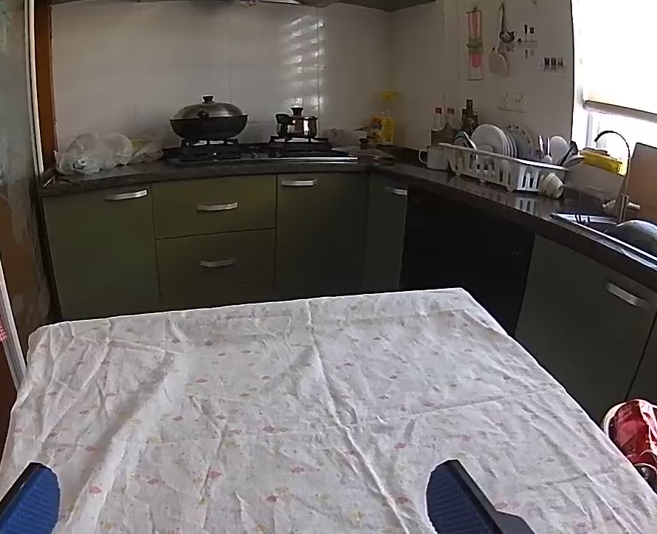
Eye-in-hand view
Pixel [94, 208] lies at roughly 1.45 m from the camera.
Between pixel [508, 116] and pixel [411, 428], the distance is 1.74 m.
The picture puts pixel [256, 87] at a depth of 2.08 m.
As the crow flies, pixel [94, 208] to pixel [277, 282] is 0.78 m.
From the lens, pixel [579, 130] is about 1.50 m away.
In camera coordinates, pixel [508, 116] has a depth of 1.78 m.
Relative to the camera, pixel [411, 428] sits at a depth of 0.41 m.
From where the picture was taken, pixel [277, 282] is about 1.83 m away.
